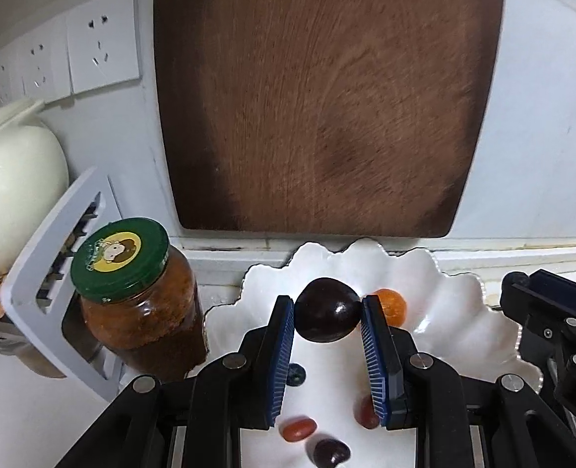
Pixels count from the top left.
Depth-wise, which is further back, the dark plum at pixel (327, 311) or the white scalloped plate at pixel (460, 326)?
The white scalloped plate
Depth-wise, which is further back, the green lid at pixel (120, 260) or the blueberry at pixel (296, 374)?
The blueberry
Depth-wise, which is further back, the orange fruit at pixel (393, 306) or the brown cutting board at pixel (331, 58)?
The orange fruit
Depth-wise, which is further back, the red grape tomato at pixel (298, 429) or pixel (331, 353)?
Pixel (331, 353)
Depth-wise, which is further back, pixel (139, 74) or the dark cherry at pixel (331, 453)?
Pixel (139, 74)
